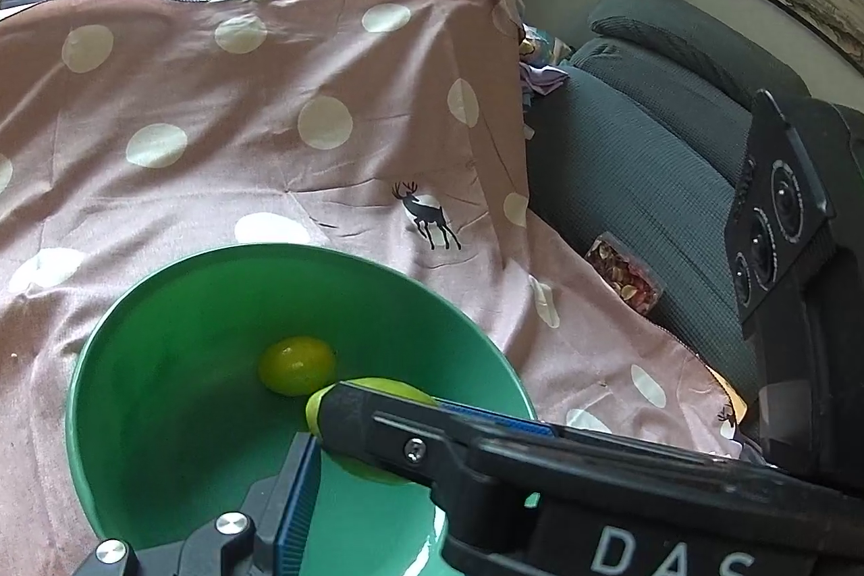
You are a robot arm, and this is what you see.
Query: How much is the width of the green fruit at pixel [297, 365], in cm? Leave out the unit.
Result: 5
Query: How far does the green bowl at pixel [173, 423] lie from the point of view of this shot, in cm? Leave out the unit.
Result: 20
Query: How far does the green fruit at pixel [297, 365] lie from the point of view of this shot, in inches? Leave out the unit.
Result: 9
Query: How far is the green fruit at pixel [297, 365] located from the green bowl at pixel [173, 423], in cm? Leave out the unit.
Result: 8
